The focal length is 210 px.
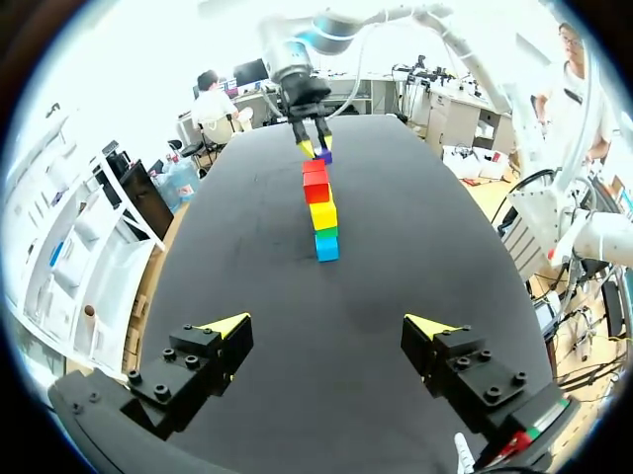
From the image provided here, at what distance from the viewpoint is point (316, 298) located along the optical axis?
0.908 ft

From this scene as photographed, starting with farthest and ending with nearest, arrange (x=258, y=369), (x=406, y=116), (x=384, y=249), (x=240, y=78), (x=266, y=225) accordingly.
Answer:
1. (x=406, y=116)
2. (x=240, y=78)
3. (x=266, y=225)
4. (x=384, y=249)
5. (x=258, y=369)

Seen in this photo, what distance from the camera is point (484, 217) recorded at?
0.345m

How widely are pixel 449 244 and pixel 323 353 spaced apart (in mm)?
264

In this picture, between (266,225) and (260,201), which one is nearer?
(266,225)

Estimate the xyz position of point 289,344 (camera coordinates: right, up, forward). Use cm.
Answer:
(-4.6, -12.9, 23.8)

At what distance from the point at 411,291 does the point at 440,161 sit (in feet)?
1.362

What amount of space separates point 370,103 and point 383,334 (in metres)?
3.022

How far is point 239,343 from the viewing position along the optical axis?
89 millimetres

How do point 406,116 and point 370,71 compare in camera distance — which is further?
point 406,116

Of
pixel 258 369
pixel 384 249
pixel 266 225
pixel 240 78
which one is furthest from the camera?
pixel 240 78

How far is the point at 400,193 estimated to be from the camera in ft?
1.325

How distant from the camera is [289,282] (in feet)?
0.968

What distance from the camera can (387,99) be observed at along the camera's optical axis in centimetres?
244.2

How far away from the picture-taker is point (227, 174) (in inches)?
20.53

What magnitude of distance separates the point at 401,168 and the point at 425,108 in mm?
2275

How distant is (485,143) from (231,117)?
280.2 cm

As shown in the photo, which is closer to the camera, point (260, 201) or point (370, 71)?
point (260, 201)

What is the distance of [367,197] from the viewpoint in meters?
0.403

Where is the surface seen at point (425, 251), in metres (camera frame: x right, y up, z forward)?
(0.160, -0.015, 0.309)

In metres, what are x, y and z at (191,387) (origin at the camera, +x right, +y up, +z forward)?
(-0.047, -0.051, 0.048)

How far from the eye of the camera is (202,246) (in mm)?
356

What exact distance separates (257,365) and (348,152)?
526 mm
